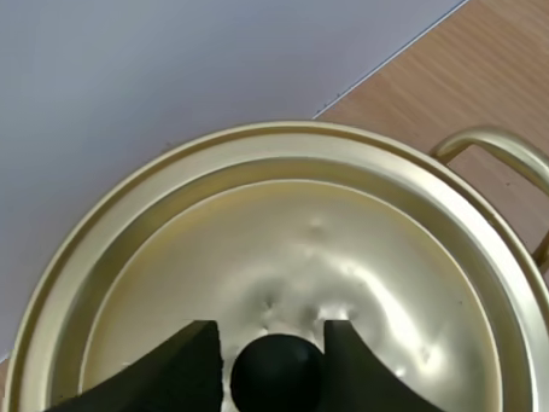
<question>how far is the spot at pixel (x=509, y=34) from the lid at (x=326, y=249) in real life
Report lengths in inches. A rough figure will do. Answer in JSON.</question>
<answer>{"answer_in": 8}</answer>
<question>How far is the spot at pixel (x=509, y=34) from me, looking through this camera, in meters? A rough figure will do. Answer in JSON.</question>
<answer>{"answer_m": 0.26}</answer>
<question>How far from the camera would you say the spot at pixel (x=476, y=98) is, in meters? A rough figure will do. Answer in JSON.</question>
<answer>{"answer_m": 0.25}</answer>
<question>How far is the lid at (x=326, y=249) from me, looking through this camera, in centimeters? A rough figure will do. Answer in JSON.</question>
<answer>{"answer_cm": 15}</answer>
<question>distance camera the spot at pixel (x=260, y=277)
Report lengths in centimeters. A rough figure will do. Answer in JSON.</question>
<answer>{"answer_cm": 15}</answer>
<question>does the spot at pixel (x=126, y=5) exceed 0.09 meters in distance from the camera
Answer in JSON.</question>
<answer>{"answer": true}</answer>
